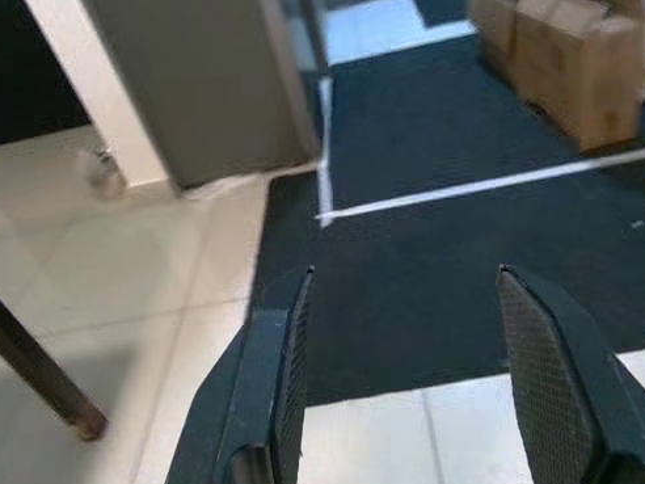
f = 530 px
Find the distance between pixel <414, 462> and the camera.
0.812 m

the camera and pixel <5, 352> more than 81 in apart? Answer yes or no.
no

